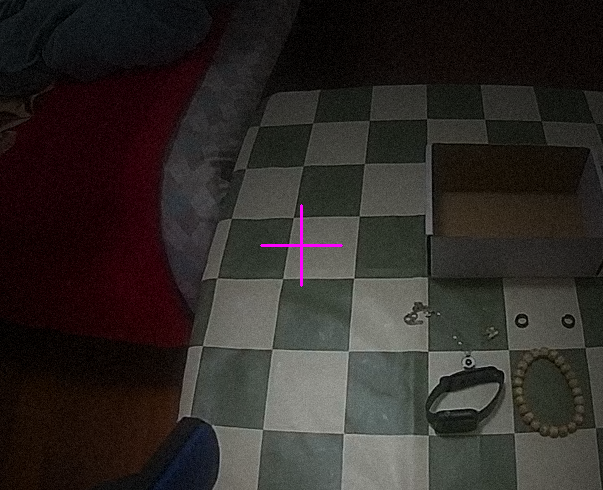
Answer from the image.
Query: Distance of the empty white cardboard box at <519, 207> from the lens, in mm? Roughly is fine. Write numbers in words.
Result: Five hundred twenty-two millimetres
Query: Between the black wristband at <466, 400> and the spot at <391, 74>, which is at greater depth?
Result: The spot at <391, 74>
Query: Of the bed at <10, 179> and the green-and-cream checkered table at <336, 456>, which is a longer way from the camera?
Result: The bed
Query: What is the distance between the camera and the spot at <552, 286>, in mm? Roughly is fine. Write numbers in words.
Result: Four hundred fifty-nine millimetres
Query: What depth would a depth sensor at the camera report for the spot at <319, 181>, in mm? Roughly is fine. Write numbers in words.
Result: Six hundred eight millimetres
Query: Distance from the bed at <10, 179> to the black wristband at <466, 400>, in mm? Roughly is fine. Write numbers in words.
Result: Seven hundred twenty-two millimetres
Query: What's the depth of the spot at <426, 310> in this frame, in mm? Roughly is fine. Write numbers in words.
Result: Four hundred seventy-seven millimetres
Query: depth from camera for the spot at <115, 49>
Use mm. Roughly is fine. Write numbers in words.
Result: Seven hundred thirteen millimetres
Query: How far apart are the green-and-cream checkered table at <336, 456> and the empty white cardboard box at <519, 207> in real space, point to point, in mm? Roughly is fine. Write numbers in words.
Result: Three hundred thirty-four millimetres
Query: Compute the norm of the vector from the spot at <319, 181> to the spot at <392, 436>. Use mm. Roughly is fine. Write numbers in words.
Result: Three hundred eighteen millimetres
